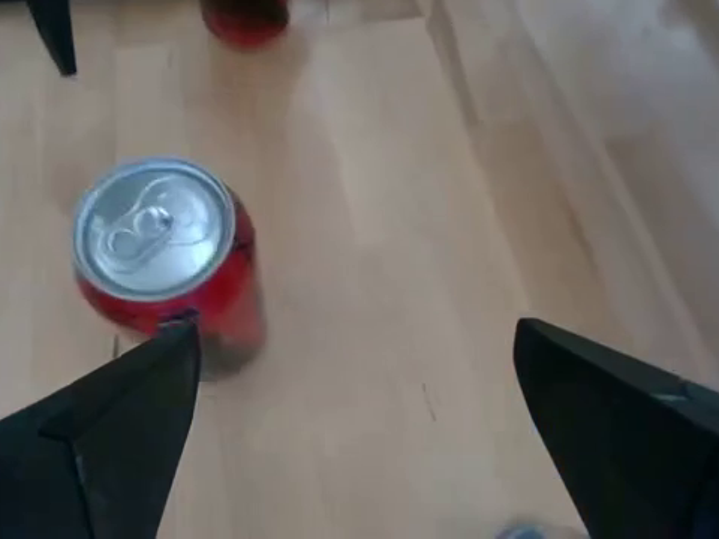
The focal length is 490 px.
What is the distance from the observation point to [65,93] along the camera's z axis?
32.2 cm

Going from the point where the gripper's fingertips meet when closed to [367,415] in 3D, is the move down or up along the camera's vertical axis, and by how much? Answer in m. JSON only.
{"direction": "down", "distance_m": 0.059}

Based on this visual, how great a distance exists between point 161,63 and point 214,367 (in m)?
0.230

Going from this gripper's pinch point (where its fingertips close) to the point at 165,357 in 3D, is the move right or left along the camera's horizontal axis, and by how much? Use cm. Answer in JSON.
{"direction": "left", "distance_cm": 3.4}

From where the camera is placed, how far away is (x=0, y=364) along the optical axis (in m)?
0.244

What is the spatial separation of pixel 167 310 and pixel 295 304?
12.8cm

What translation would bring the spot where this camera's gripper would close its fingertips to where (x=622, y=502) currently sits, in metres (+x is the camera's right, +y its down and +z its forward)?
(0.041, 0.018, -0.029)

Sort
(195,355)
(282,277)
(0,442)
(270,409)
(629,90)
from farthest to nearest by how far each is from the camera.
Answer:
(629,90) > (282,277) > (270,409) > (195,355) > (0,442)

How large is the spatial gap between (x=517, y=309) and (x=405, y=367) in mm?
78

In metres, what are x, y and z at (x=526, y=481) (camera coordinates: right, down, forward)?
(0.085, 0.108, 0.257)

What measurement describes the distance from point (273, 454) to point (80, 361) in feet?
0.382

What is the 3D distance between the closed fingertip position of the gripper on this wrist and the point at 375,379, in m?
0.164

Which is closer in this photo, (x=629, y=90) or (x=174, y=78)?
(x=174, y=78)

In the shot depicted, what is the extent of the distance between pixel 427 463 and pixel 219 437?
0.354 ft

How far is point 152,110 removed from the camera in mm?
324

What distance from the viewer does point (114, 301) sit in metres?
0.152

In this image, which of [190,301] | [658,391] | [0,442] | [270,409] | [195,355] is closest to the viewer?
[0,442]

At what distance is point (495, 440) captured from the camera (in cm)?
26.3

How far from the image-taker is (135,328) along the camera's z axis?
16.1 cm

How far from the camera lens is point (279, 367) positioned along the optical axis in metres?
0.264

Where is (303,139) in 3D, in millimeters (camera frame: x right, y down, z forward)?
(-39, -88, 328)

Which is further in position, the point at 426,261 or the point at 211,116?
the point at 211,116

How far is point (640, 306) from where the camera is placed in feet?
1.005

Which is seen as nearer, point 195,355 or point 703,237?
point 195,355

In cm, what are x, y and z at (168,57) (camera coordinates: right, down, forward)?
(-14.1, -15.6, 34.5)

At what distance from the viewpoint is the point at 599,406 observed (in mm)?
84

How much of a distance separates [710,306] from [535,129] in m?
0.155
